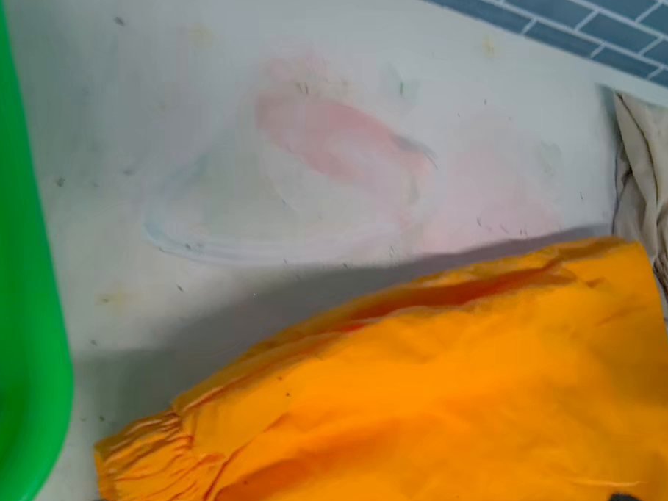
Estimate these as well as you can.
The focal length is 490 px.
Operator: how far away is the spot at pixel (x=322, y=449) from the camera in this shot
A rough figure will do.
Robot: Looks like 33 cm.
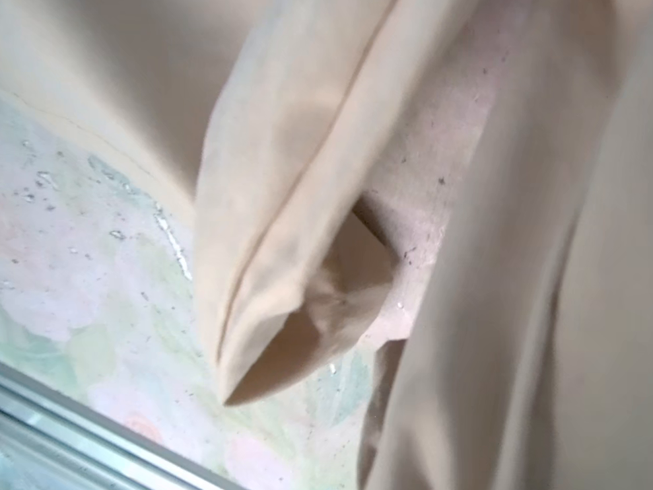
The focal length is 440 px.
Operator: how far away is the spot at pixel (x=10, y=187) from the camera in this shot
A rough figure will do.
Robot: Looks like 26 cm.
